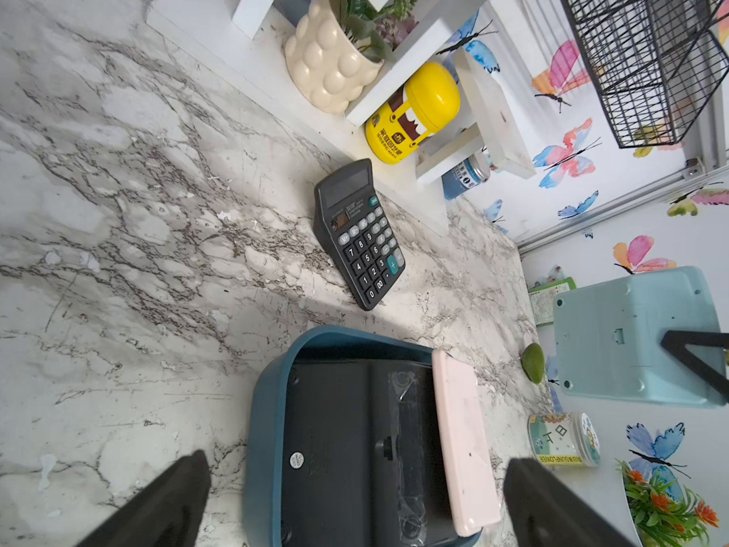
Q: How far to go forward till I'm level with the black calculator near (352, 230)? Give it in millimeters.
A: Approx. 291 mm
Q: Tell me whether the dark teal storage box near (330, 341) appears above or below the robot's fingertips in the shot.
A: Above
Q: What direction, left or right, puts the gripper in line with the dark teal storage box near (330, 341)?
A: Left
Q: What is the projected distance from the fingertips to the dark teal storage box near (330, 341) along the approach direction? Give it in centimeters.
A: Approx. 15.0 cm
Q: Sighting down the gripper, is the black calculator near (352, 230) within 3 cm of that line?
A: Yes
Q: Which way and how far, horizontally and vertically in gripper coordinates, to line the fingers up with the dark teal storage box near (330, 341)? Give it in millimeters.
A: Left by 20 mm, then down by 62 mm
